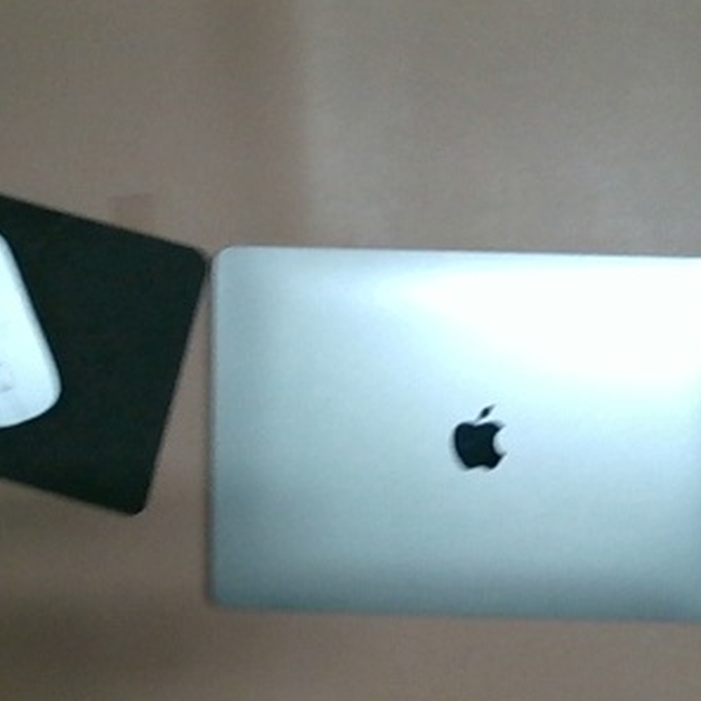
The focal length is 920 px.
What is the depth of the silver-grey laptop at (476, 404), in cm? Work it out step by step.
Actual size ≈ 20.9 cm
Edges: (471, 613), (481, 252)
Size in the image = √((481 - 471)² + (613 - 252)²) = 361 px
Distance = focal length · actual size / size in the image = 920 · 20.9 / 361 = 53.3 cm
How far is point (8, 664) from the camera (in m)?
0.552
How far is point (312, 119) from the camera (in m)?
0.519
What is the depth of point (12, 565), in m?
0.546
